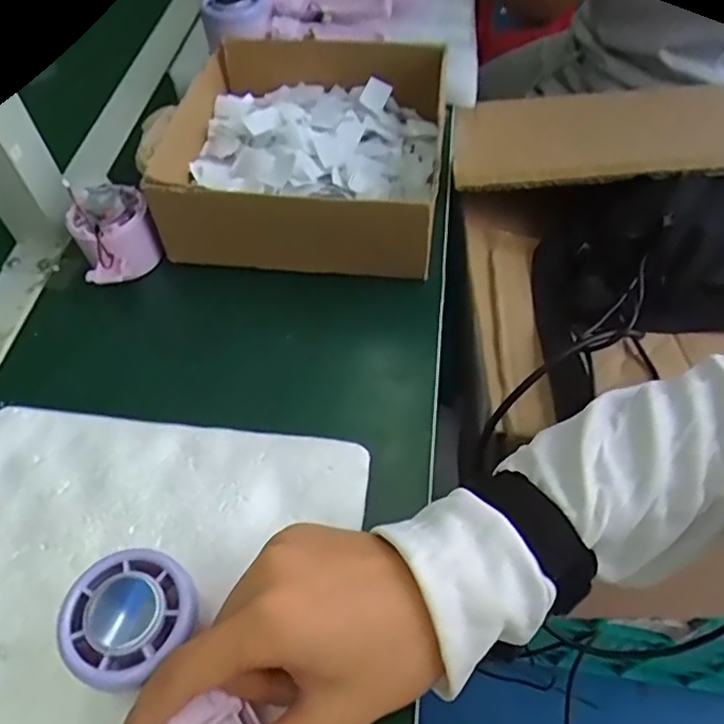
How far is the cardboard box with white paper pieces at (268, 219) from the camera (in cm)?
49.5
